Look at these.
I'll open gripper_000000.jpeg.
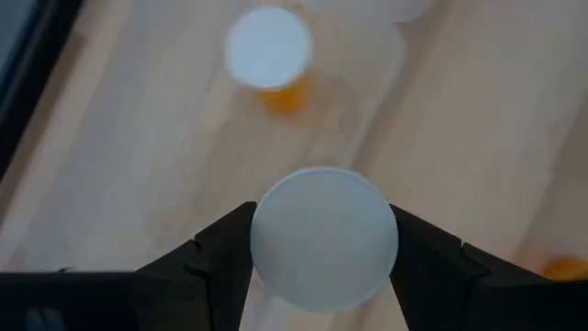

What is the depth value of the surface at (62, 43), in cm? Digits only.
23.8
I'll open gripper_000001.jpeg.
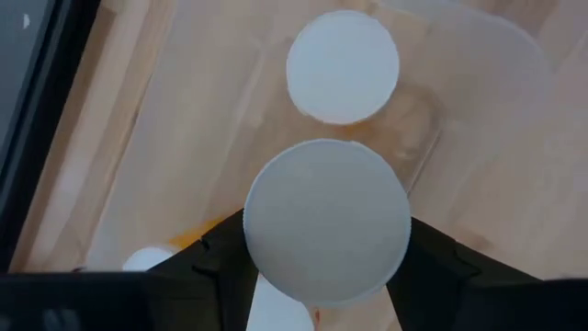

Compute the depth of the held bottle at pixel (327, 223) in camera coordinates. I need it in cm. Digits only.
8.1
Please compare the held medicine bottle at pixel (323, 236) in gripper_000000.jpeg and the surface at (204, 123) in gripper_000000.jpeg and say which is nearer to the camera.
held medicine bottle at pixel (323, 236) in gripper_000000.jpeg
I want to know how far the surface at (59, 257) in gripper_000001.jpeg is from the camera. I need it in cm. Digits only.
24.3
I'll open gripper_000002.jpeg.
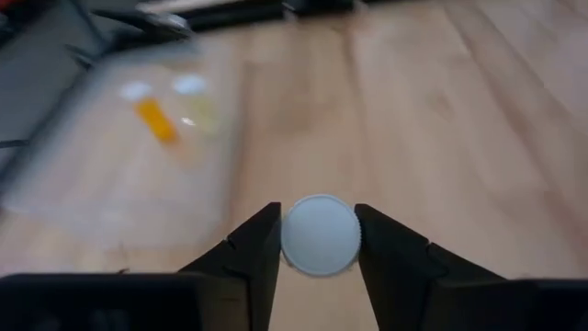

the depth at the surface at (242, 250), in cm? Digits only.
7.0
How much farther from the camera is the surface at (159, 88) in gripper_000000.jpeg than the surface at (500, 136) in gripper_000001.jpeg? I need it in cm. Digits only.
6.4
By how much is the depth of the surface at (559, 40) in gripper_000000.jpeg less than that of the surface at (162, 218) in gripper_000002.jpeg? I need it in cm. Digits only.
7.1
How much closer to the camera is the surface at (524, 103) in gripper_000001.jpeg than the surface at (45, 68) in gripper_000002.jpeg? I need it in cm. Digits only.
242.5
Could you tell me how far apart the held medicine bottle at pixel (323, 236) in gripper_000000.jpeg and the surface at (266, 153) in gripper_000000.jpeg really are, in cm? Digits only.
13.7
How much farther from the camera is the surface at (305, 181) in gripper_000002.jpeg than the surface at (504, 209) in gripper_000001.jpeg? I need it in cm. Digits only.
10.4
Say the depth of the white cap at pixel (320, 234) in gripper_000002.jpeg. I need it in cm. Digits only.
9.6
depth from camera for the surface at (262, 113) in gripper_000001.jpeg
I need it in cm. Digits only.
19.3
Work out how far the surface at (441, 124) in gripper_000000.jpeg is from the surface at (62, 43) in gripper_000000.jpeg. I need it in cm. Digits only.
30.2
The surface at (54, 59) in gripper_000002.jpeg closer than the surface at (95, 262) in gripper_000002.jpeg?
no
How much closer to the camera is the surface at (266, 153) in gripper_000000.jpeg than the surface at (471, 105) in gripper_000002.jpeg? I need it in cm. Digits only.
7.4
